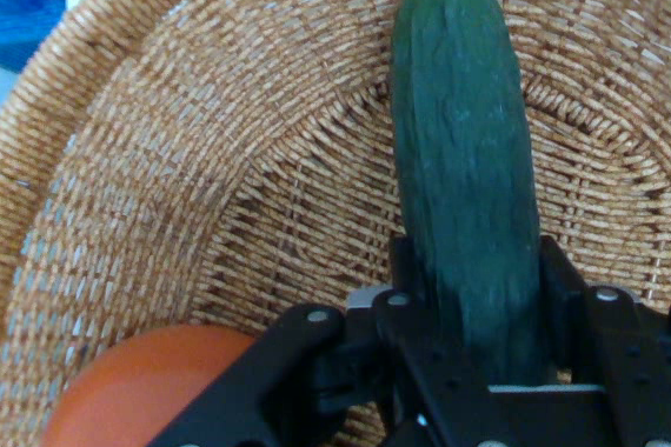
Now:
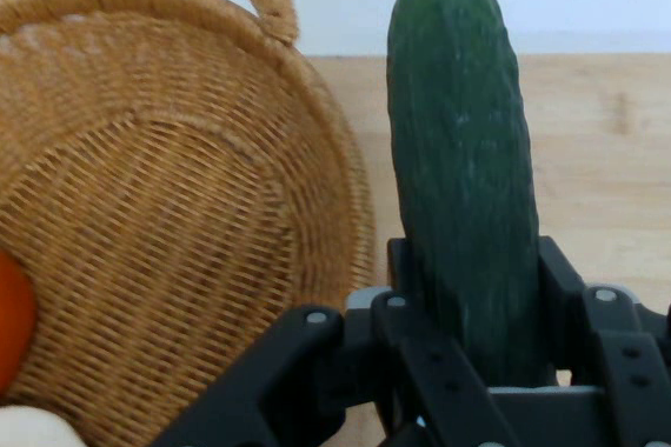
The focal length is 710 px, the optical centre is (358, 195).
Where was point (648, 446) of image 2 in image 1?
on the gripper
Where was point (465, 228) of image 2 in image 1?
moved
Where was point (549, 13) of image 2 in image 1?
out of view
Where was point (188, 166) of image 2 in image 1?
hidden
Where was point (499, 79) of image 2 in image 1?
moved
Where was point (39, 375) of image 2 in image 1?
out of view
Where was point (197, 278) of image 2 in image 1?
hidden
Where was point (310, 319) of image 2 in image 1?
on the gripper
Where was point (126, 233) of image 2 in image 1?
hidden
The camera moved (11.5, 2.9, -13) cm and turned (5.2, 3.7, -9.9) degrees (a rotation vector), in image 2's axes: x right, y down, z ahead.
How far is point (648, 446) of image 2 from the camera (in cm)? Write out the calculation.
Same point in image 1: it moves with the camera, so can't triangulate
Depth by eye: about 9.3 cm
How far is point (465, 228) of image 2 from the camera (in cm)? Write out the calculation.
Same point in image 1: it moved, so can't triangulate
Depth by eye: about 15.9 cm
